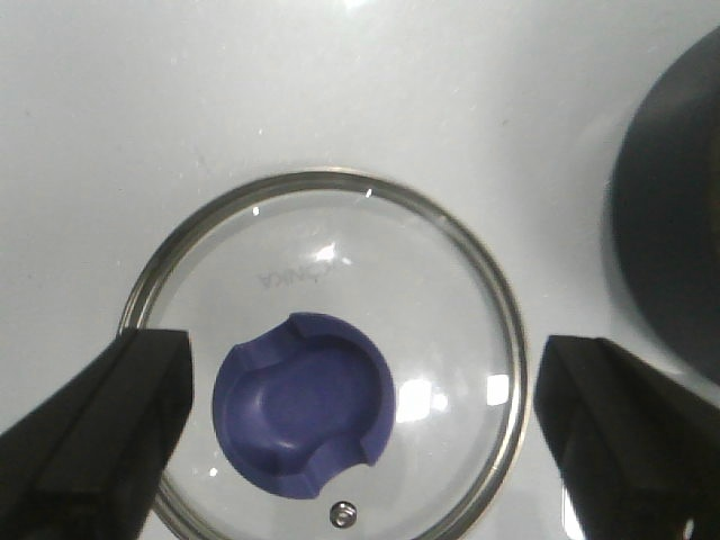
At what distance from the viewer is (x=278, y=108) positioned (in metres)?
0.25

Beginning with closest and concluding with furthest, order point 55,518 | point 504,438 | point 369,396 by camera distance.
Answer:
point 55,518
point 369,396
point 504,438

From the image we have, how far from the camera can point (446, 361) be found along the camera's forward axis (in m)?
0.24

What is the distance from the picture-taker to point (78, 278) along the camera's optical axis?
0.25 m

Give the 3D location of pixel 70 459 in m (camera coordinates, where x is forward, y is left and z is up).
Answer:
(0.072, 0.038, -0.028)

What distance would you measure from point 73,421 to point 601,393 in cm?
8.0

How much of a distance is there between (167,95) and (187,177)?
1.50 inches

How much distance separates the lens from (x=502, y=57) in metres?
0.24

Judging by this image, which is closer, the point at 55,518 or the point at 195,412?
the point at 55,518

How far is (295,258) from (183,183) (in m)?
0.06

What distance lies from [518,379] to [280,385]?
104mm

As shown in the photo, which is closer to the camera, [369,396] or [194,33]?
[369,396]

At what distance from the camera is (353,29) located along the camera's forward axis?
0.24 metres

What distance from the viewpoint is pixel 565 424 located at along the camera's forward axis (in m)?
0.09

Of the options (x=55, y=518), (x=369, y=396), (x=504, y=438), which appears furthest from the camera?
(x=504, y=438)

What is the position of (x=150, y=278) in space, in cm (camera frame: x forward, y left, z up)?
(24.2, 9.2, -1.5)

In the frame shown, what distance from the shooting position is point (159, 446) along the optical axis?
0.09m

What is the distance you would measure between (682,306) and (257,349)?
140 millimetres

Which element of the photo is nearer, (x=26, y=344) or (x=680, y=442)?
(x=680, y=442)

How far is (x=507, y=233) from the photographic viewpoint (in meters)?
0.24

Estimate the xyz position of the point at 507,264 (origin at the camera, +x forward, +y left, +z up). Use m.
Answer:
(0.237, -0.063, -0.009)

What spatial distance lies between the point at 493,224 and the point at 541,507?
0.12 metres

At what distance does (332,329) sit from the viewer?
0.18 m
